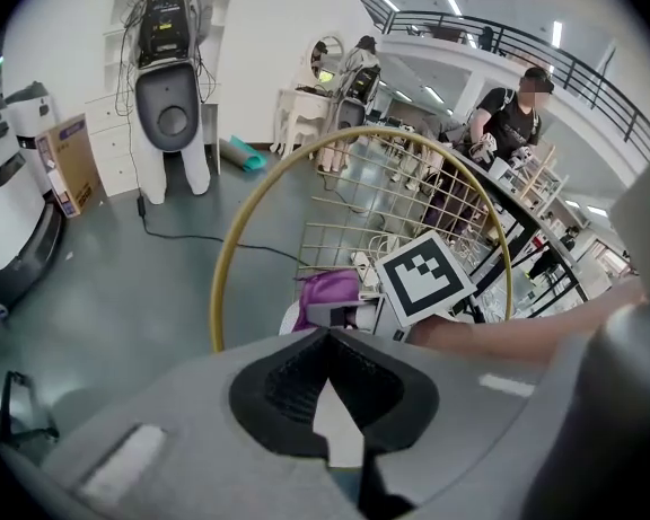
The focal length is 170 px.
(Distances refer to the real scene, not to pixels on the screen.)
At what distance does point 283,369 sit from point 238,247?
873mm

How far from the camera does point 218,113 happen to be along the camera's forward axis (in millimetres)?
831

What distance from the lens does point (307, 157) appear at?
191.8cm

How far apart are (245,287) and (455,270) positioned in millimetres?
755

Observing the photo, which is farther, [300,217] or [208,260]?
[300,217]

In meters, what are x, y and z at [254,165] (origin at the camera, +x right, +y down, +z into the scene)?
(-0.654, -0.872, 1.369)

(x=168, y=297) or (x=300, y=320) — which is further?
(x=168, y=297)

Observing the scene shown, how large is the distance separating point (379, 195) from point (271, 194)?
1.200m

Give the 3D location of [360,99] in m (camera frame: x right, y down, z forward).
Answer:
(0.350, -1.526, 1.222)

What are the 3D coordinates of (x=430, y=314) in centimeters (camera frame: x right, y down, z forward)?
(8.0, 4.2, 11.7)

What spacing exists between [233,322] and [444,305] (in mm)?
700

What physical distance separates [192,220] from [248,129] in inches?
53.49

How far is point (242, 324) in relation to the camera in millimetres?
613

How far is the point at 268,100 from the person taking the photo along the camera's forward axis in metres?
1.316

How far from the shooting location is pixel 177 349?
469 millimetres

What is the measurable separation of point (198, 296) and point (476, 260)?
2420 mm

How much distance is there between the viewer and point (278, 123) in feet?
5.045

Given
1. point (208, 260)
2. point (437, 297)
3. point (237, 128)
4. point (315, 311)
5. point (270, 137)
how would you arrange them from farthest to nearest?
point (270, 137) → point (237, 128) → point (208, 260) → point (315, 311) → point (437, 297)

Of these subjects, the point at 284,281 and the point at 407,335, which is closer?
the point at 407,335

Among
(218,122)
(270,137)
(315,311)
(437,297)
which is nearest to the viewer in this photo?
(437,297)

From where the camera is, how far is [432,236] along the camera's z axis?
0.136m

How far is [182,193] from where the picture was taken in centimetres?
93.6

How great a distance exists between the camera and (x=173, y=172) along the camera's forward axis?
1.045 m
